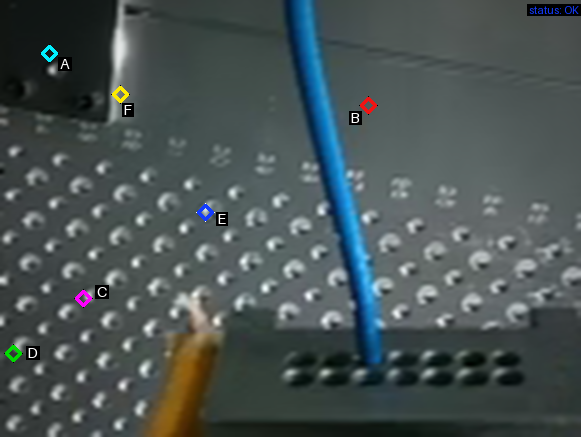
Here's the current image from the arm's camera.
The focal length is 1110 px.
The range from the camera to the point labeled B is 46.9 cm.
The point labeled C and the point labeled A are 11.1 cm apart.
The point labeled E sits 49.5 cm from the camera.
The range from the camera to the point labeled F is 48.9 cm.
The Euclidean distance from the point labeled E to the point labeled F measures 6.3 cm.
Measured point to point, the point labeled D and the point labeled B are 20.4 cm apart.
